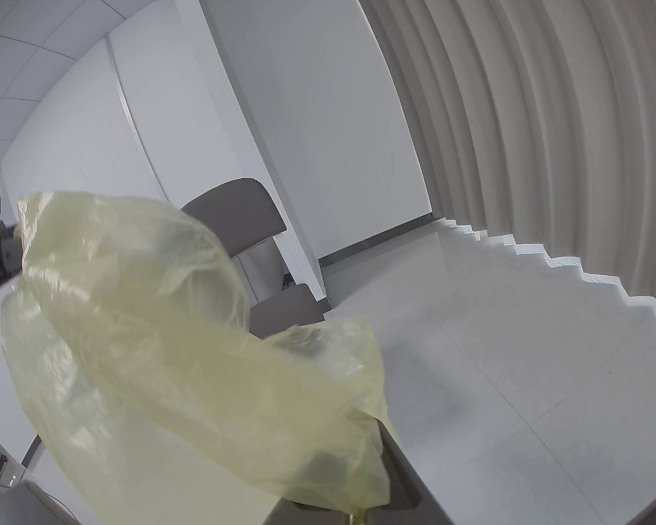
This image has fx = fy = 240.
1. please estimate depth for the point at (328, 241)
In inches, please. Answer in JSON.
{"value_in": 79.3}
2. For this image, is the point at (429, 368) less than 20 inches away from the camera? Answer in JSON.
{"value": false}
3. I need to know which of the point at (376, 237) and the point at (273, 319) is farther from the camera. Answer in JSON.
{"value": "point at (376, 237)"}
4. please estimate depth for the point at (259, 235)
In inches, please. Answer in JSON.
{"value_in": 28.0}
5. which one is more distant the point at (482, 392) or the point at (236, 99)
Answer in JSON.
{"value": "point at (236, 99)"}
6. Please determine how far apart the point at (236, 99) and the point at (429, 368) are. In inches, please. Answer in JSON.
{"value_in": 57.2}
